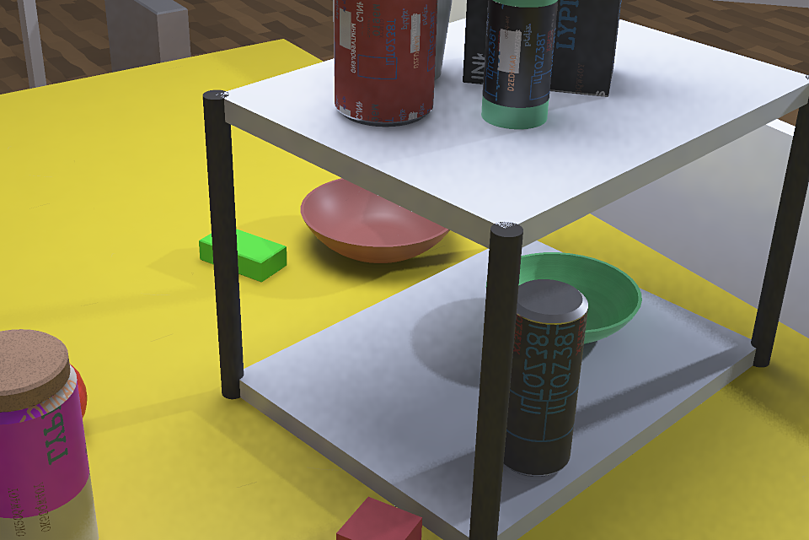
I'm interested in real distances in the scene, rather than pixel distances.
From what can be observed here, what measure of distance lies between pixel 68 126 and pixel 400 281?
513mm

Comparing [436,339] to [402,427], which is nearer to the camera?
[402,427]

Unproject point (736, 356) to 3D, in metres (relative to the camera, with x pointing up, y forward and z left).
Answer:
(-0.070, 0.965, -0.270)

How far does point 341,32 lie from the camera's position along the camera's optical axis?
74.7cm

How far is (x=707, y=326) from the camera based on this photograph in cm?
100.3

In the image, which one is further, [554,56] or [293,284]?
[293,284]

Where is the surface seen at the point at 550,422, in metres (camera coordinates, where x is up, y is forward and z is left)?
(-0.103, 0.800, -0.099)

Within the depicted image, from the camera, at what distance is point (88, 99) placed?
1446mm

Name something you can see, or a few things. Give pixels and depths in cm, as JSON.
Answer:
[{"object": "bowl", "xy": [366, 224], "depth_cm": 117.4}, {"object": "can", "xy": [544, 376], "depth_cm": 78.0}]

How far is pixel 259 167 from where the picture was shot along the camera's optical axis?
1.292 m

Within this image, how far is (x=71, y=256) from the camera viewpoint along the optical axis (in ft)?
3.656

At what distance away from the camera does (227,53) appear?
159.9 centimetres

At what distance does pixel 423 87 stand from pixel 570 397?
0.230 metres

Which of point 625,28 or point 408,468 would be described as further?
point 625,28

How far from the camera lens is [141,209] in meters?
1.199

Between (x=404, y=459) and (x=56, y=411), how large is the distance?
257 millimetres

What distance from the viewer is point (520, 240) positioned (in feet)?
2.124

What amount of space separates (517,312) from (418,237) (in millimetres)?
394
